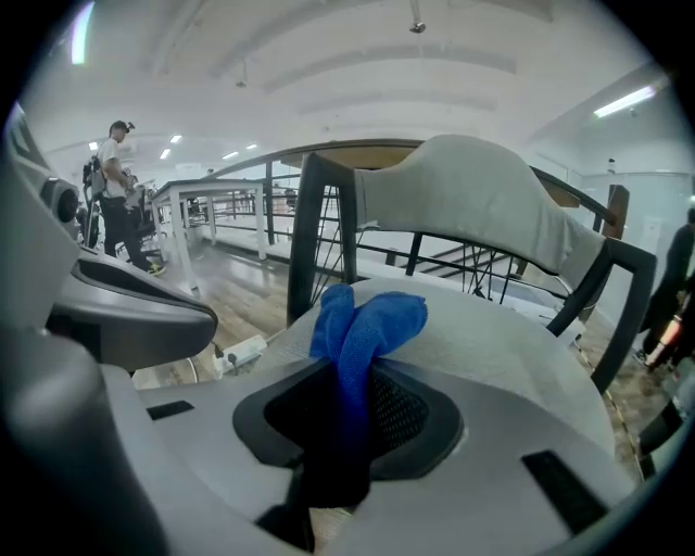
The cloth near (364, 326) vs the grey backrest near (479, 206): is the first one nearer the camera?
a. No b. Yes
Answer:
b
Pixel (416, 253) vs pixel (376, 156): is the first one nearer the camera?
a. No b. Yes
Answer:
a
Pixel (371, 199) vs pixel (344, 269): is the first one nearer the camera?
a. No b. Yes
Answer:
b
Pixel (459, 324) vs pixel (197, 264): is the first one nearer the camera?
a. No b. Yes
Answer:
b
Please give distance of pixel (416, 253) from the cloth near (364, 326).
a. 0.29 m b. 1.10 m c. 0.57 m d. 2.13 m
Answer:
b
What's the z-distance of pixel (444, 249) from the camera?
a. 4.07 m b. 2.27 m
Answer:
b
